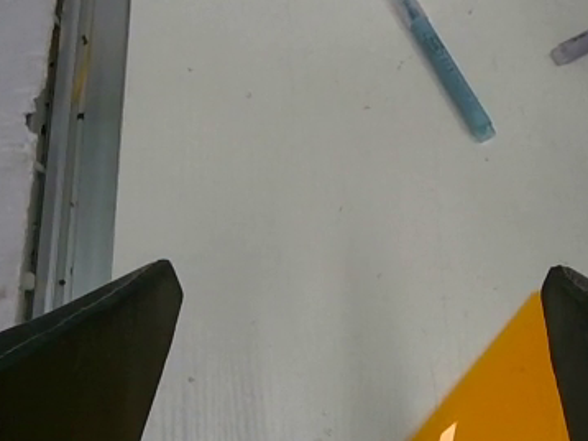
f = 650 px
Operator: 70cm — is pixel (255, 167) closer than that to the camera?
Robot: yes
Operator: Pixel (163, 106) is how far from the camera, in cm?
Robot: 36.8cm
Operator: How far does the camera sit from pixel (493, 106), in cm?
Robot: 34.7cm
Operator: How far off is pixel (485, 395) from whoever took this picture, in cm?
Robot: 29.5cm
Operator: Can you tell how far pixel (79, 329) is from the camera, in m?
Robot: 0.110m
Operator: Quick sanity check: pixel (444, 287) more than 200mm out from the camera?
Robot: yes
